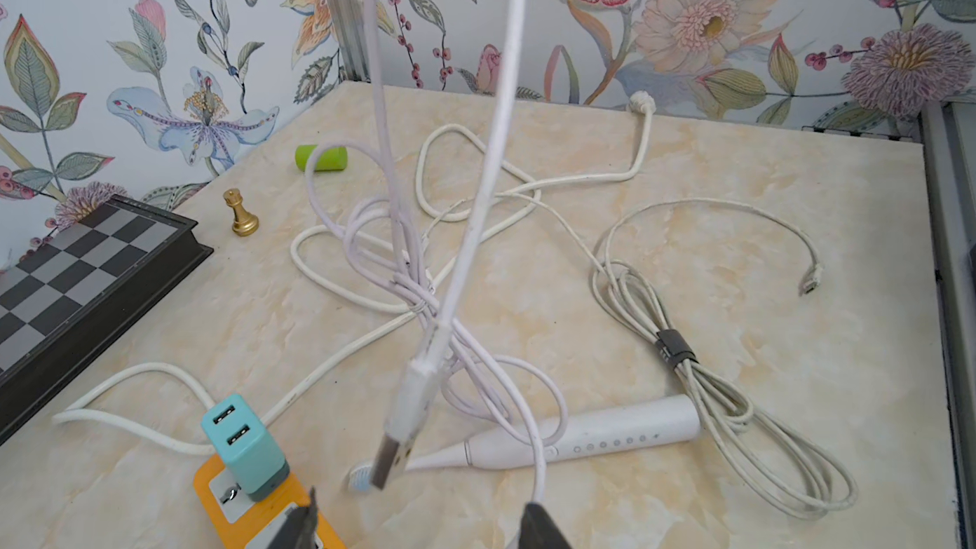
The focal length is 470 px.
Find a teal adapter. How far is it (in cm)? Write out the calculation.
Position in the image: (237, 432)
Opposite edges: (216, 405), (274, 487)
Apparent size = √((274 − 216)² + (487 − 405)²) = 100 px
Real size ≈ 5.6 cm
Distance from the camera = focal length × real size ÷ apparent size = 470 × 5.6 ÷ 100 = 26.3 cm
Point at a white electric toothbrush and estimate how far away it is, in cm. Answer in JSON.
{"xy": [662, 421], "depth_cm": 27.4}
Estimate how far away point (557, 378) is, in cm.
33.3
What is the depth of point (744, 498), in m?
0.26
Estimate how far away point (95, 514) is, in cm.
32.2
